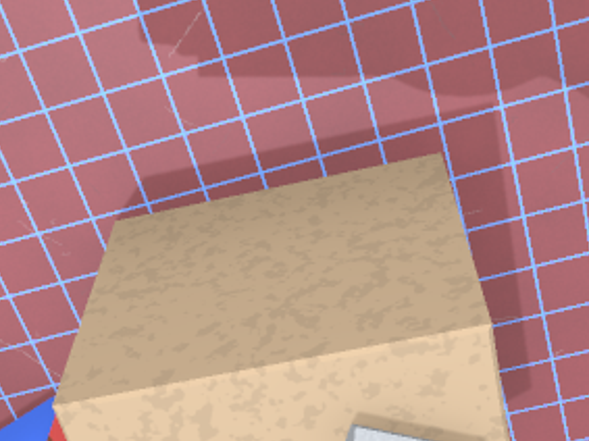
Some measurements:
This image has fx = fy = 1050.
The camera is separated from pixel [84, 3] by 225 millimetres.
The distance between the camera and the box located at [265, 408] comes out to 179 millimetres.
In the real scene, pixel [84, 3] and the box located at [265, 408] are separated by 98 millimetres, point to point.
